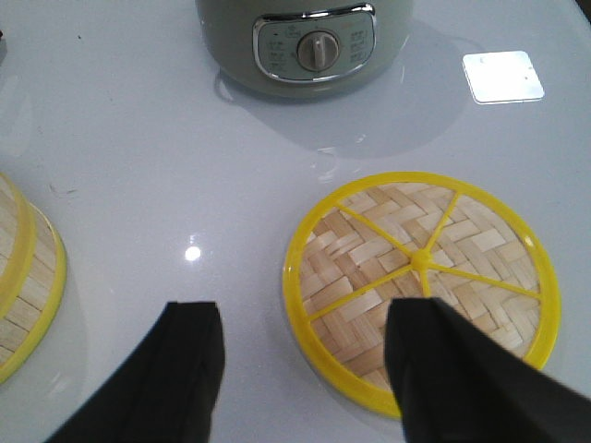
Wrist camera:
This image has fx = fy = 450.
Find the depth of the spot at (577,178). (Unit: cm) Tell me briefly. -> Approximately 44.8 centimetres.
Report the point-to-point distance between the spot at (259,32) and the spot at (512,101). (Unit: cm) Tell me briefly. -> 29.0 centimetres
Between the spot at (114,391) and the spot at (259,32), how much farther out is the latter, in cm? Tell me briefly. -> It's 35.8 centimetres deeper.
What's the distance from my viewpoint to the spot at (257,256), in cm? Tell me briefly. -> Looks like 42.2 centimetres.
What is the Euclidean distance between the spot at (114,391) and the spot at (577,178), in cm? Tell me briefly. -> My estimate is 48.7 centimetres.
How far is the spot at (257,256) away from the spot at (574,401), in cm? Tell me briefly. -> I'd say 36.3 centimetres.
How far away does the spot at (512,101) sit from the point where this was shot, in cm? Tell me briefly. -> About 51.2 centimetres.
